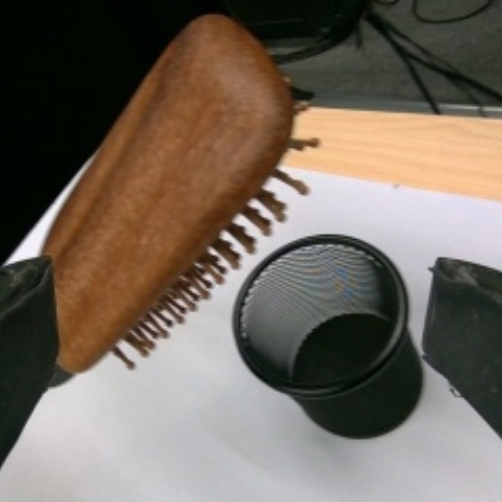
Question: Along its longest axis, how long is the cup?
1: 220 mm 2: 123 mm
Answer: 2

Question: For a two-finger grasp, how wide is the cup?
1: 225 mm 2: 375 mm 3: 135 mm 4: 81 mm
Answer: 4

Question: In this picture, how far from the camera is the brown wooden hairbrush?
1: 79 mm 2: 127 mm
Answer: 2

